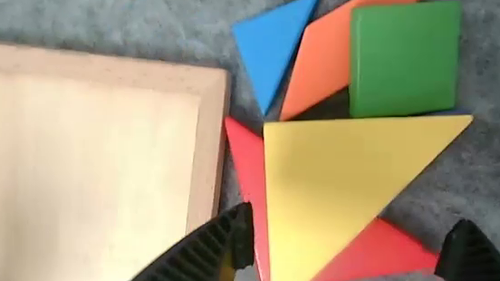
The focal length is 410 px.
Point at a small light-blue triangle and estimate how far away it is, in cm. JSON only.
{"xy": [268, 37], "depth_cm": 14.8}
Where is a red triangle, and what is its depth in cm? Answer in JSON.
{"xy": [382, 250], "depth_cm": 14.7}
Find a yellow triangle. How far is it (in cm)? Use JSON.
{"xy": [334, 171], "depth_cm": 13.6}
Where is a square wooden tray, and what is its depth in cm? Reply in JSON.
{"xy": [105, 144], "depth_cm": 16.8}
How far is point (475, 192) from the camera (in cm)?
14.9
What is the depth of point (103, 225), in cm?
17.4
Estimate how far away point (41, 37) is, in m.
0.174
